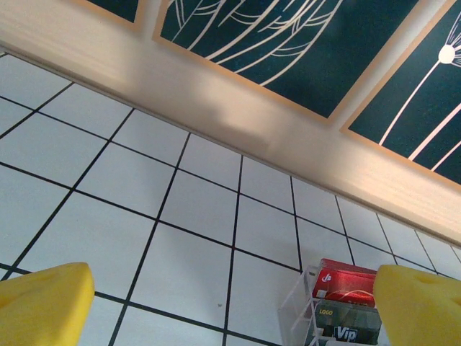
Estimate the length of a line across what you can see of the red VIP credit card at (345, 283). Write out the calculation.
True size ≈ 3.8 cm
Opposite edges: (343, 301), (349, 265)
Size in the image = √((349 − 343)² + (301 − 265)²) = 36 px
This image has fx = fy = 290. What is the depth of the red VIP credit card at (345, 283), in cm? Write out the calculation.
Distance from the camera = focal length × true size / size in the image = 290 × 3.8 / 36 = 30.6 cm
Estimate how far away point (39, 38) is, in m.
0.448
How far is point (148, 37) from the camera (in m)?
0.437
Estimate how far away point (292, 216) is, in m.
0.448
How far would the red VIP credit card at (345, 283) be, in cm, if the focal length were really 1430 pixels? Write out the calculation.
Distance from the camera = focal length × true size / size in the image = 1430 × 3.8 / 36 = 150.9 cm
